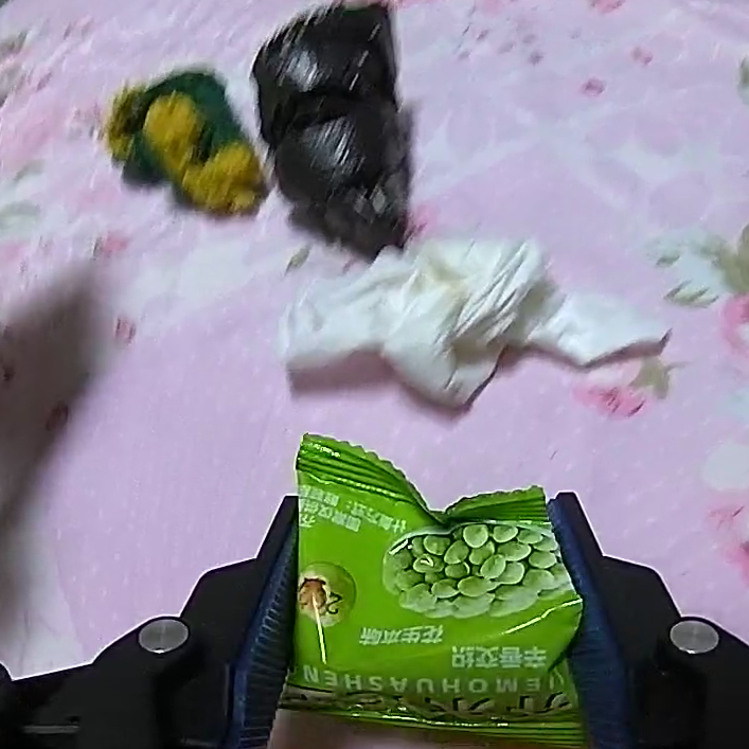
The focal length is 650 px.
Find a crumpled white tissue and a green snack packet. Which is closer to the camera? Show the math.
Crumpled white tissue: at (458, 318), depth ≈ 14.4 cm
Green snack packet: at (437, 593), depth ≈ 9.7 cm
Comparison: 9.7 < 14.4
Closer: green snack packet
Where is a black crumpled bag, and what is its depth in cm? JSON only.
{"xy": [341, 127], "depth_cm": 17.6}
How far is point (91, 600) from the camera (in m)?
0.135
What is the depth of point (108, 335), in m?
0.181
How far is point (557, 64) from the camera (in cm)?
23.3
